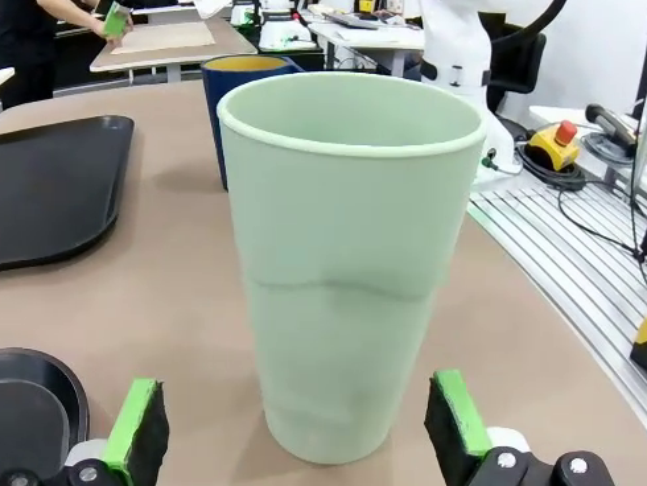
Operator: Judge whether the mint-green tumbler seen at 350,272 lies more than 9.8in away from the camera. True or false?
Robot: false
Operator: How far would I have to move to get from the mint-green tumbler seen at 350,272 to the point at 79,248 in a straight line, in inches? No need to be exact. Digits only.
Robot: 11
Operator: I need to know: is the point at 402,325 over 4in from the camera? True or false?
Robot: true
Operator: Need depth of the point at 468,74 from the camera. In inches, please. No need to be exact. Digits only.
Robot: 28
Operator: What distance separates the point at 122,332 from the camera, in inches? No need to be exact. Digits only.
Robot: 11
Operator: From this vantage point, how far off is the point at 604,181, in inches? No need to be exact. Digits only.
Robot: 33
